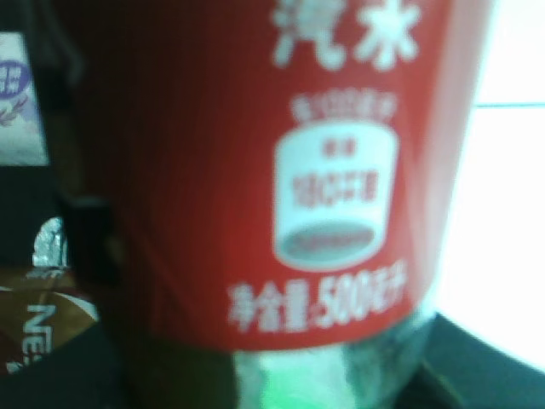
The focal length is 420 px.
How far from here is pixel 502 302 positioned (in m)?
0.554

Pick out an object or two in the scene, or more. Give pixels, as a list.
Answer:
- red label (281, 170)
